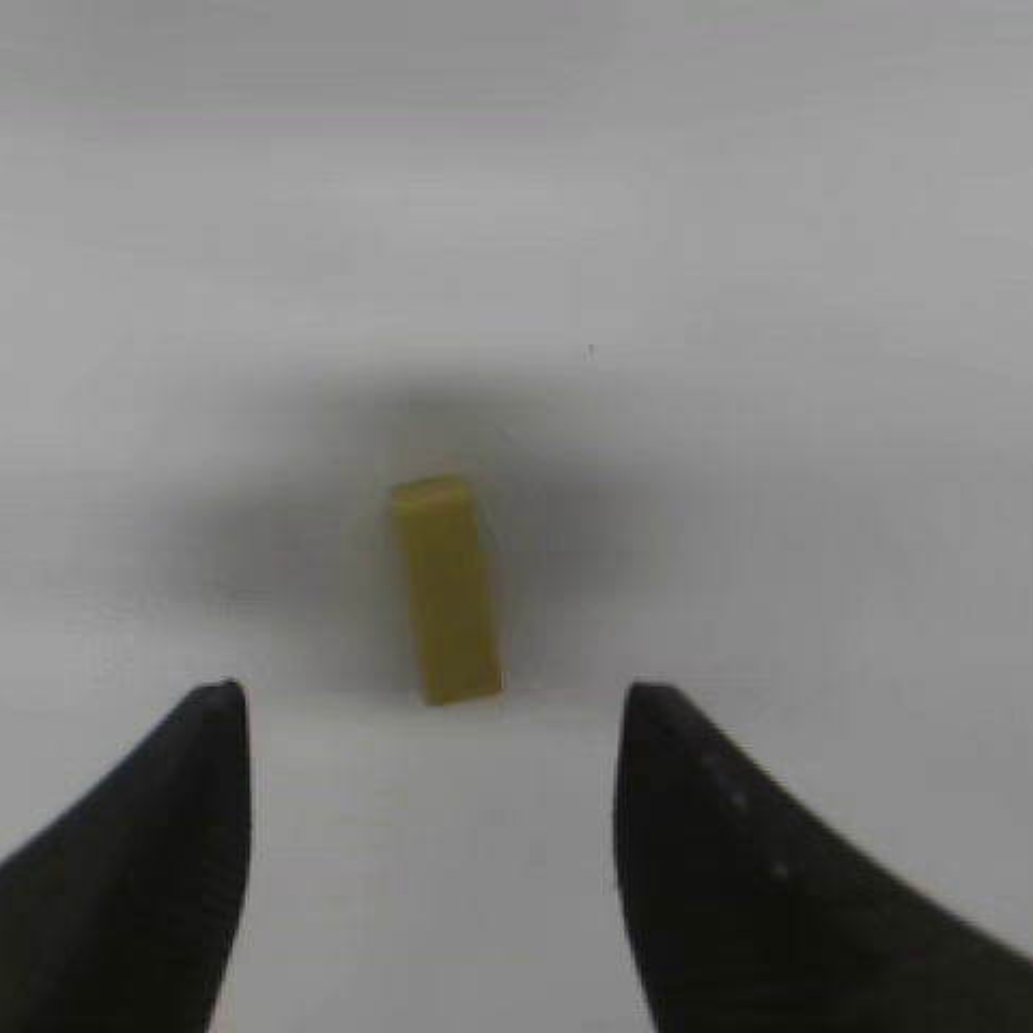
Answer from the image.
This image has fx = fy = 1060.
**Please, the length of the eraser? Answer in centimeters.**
3.5cm

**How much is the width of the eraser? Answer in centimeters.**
1.4cm

